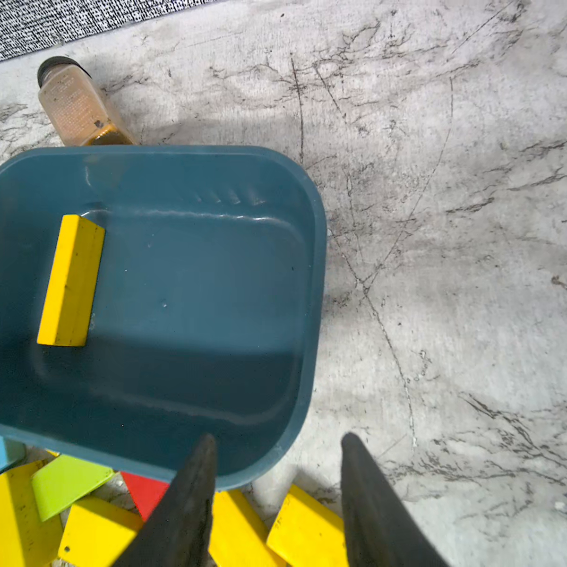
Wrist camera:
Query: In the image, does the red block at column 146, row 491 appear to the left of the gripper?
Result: yes
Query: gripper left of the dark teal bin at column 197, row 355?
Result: no
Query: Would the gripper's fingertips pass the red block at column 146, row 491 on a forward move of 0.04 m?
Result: no
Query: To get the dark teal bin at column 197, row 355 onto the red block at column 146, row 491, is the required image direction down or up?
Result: down
